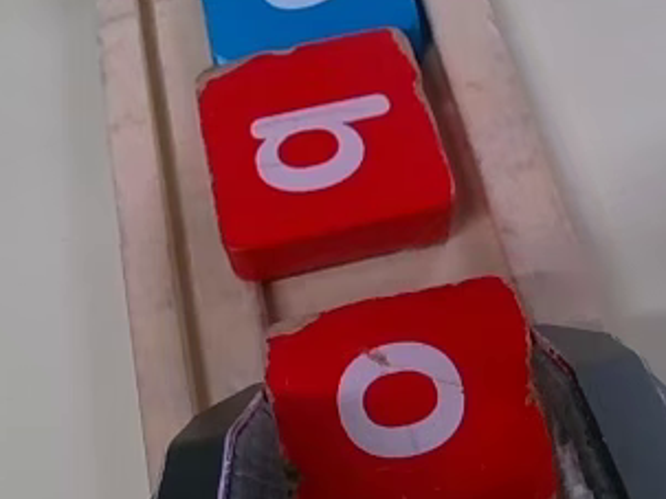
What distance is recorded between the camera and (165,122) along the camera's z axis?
13.3cm

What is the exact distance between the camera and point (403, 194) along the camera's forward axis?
115 mm

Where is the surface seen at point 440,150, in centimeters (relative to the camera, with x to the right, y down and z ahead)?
(1.4, -1.3, 11.8)

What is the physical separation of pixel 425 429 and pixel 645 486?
0.032m

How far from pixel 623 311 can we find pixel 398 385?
0.113 feet

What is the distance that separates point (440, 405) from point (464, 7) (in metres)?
0.068

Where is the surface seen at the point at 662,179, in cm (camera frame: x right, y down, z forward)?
(4.5, -0.9, 12.0)

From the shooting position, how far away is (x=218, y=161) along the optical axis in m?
0.120

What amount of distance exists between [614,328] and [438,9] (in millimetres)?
56

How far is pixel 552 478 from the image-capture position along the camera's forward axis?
90 millimetres

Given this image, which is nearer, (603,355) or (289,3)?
(603,355)

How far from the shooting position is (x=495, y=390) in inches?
3.72

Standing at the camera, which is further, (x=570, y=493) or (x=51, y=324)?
(x=51, y=324)

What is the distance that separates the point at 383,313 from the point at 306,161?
1.10 inches

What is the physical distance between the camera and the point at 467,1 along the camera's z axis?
0.136 meters

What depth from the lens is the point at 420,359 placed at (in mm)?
97

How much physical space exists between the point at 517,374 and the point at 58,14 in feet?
0.331

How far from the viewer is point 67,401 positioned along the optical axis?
0.380ft

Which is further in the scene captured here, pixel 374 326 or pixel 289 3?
pixel 289 3

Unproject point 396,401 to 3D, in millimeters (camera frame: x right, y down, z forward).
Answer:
(7, 17, 96)

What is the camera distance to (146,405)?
11.2 cm
